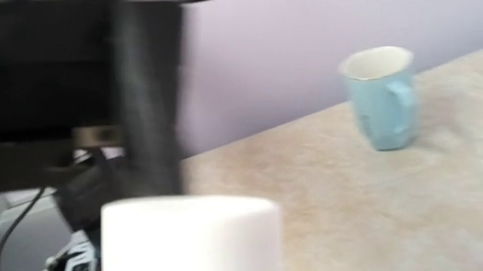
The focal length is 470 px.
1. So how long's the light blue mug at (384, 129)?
Roughly 12.7 centimetres at its longest.
